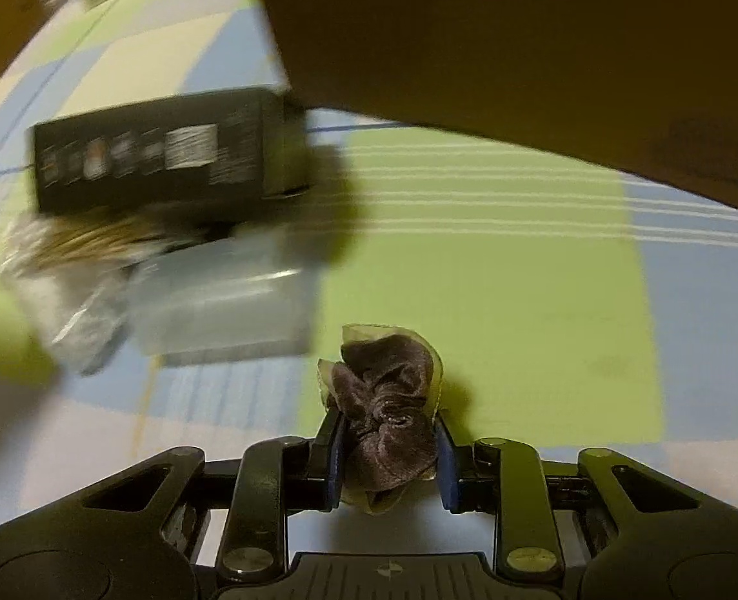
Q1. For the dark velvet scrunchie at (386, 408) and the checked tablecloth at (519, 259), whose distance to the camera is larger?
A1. The checked tablecloth

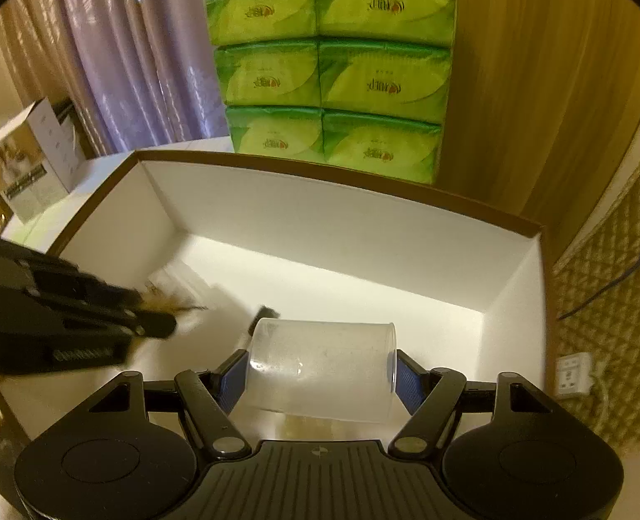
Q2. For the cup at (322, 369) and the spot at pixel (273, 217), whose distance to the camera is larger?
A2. The spot at pixel (273, 217)

